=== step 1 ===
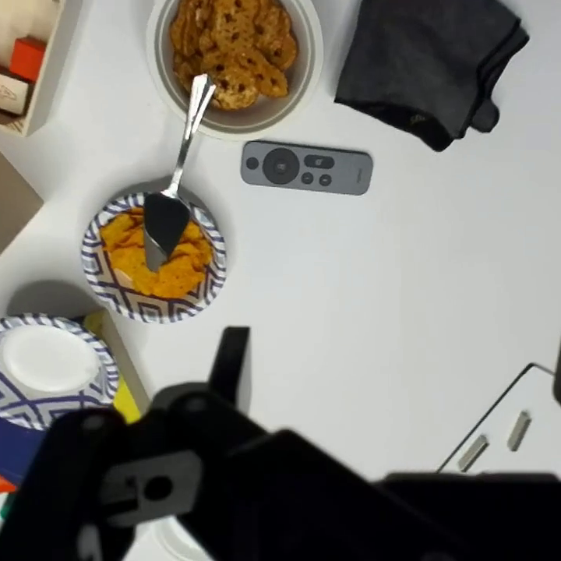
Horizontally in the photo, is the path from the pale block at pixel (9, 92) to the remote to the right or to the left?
right
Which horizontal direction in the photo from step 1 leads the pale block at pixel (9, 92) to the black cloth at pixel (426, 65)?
right
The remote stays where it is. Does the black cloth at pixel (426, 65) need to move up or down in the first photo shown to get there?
down
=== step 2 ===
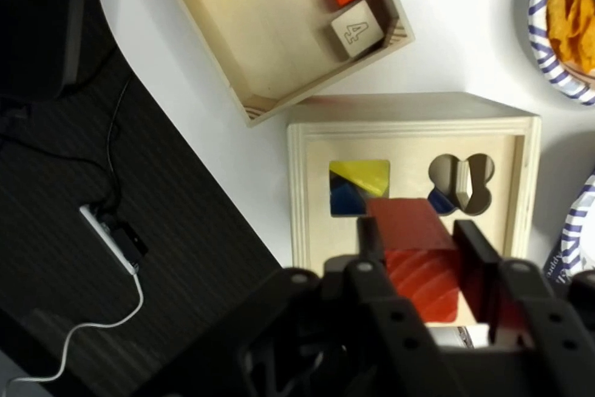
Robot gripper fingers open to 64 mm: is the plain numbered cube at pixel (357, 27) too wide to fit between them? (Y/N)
N
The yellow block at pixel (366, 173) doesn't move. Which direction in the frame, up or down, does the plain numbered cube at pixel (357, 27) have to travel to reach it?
down
